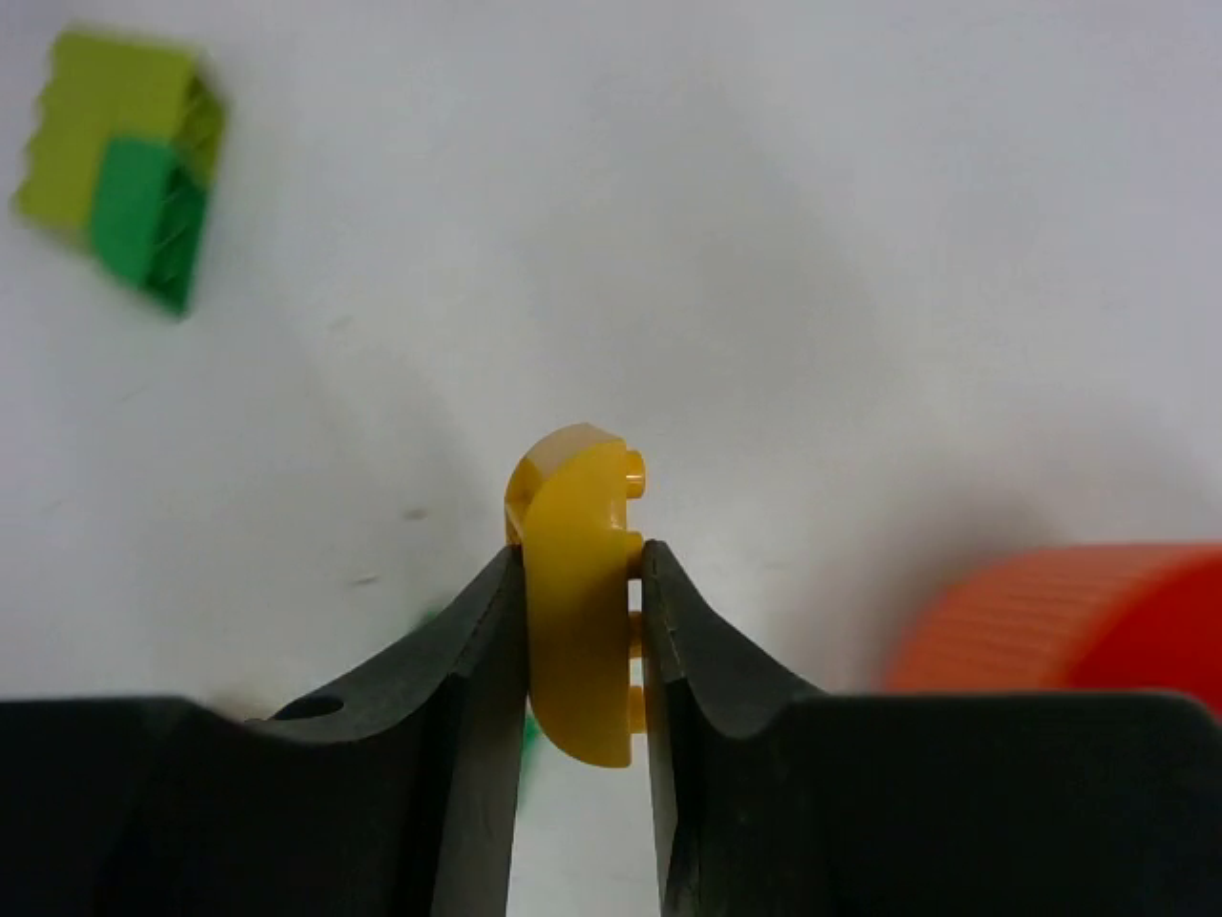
Suppose the lens is sharp at the distance of the yellow curved lego at [569, 488]. Is the green brick at [149, 201] blurry from being in front of the focus or behind the focus?
Answer:
behind the focus
A tray lid slides in from the camera's right side. Which is hidden first: the yellow curved lego at [569, 488] or the green brick at [149, 201]?
Answer:
the yellow curved lego
Does a band rising from the image's bottom edge touch the yellow curved lego at [569, 488] before it touches the green brick at [149, 201]?
Answer:
yes
